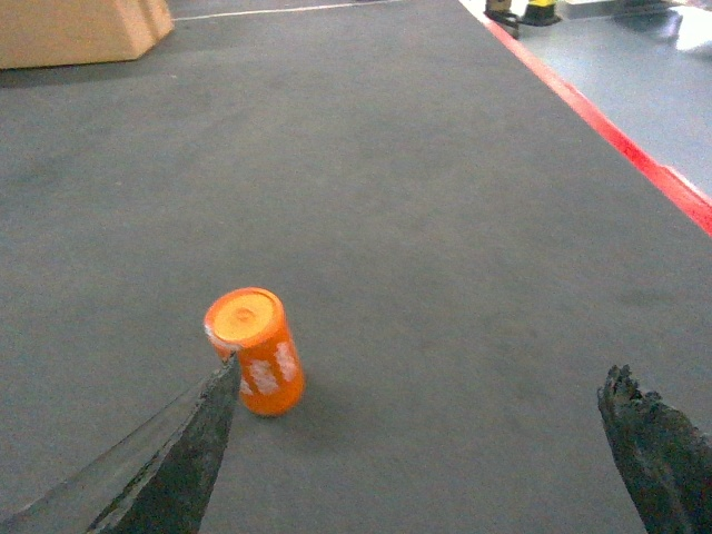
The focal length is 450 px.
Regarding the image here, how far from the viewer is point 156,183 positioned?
0.562 metres

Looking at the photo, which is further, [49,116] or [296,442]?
[49,116]

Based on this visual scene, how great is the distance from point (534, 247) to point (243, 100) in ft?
1.856

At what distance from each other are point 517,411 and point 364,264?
0.615 feet

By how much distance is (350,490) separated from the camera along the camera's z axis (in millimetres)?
269

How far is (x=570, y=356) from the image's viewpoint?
1.079 feet

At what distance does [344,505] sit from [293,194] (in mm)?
353

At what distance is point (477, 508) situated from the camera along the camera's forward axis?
257mm

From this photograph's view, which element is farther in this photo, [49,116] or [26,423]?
[49,116]

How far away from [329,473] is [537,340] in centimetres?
18.2

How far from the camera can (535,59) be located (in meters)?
0.816

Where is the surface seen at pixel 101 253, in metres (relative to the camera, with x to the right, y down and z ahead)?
(-0.269, -0.025, 0.457)

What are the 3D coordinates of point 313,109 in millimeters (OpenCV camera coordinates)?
(-81, -267, 709)

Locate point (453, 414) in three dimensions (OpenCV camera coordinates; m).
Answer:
(0.060, 0.092, 0.300)

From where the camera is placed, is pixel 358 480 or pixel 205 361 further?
pixel 205 361

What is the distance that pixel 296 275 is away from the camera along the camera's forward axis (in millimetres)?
412

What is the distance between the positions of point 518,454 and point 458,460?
0.038 metres

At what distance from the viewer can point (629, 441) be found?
8.7 cm

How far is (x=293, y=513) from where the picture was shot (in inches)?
10.28

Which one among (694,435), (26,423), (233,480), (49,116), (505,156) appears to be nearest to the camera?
(694,435)

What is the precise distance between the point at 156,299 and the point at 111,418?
118mm

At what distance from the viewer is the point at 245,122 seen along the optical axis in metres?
0.687

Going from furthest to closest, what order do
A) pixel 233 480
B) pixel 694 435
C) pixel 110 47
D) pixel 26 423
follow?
pixel 110 47, pixel 26 423, pixel 233 480, pixel 694 435
